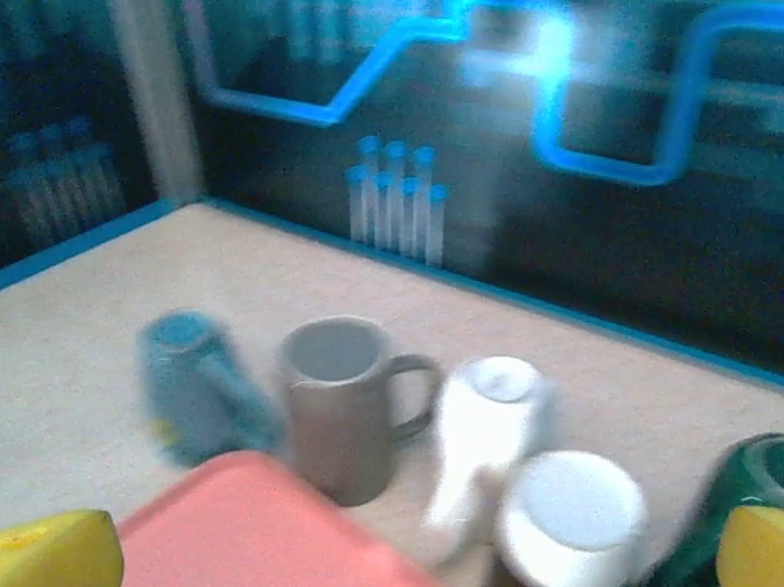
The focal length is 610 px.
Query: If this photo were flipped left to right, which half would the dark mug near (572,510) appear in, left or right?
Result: Left.
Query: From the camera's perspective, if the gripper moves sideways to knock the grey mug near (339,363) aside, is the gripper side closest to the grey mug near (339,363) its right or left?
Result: Left.
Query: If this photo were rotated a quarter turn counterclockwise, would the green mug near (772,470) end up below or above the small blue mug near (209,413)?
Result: Above.
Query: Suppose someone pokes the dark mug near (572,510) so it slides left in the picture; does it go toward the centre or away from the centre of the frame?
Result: Toward the centre.
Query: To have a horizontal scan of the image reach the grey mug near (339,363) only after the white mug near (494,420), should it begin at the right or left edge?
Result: Right.
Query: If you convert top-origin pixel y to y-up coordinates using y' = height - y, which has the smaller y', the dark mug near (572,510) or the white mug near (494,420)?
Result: The dark mug.
